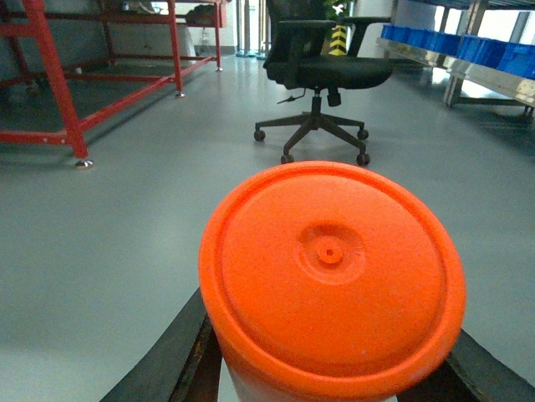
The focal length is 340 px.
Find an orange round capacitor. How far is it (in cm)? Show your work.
Pixel: (334, 276)
Edge pixels: (199, 281), (464, 281)
Span in the image = 464 - 199 = 265 px
Real span: about 5.0 cm
Depth = focal length * real span / span in the image = 340 * 5.0 / 265 = 6.4 cm
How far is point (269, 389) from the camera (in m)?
0.062
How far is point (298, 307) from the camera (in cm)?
6.1
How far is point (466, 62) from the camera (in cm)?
212.7
